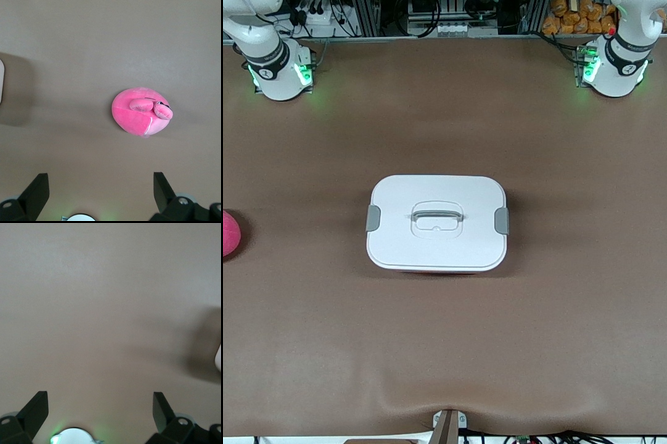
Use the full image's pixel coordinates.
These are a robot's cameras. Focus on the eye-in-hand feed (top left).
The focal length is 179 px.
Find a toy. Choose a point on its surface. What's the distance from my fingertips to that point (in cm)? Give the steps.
Where the fingertips would meet: at (101, 176), depth ~ 16.4 cm
Toy: at (138, 112), depth ~ 50.0 cm
Forward = object depth - fingertip depth = 50.0 - 16.4 = 33.6 cm
Right of the fingertips ~ 8.3 cm
Down from the fingertips ~ -5.6 cm
Straight-line distance = sqrt(forward**2 + right**2 + down**2) = sqrt(33.6**2 + 8.3**2 + (-5.6)**2) = 35.1 cm
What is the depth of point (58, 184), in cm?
69.9
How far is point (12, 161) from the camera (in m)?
0.69
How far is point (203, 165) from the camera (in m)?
0.67
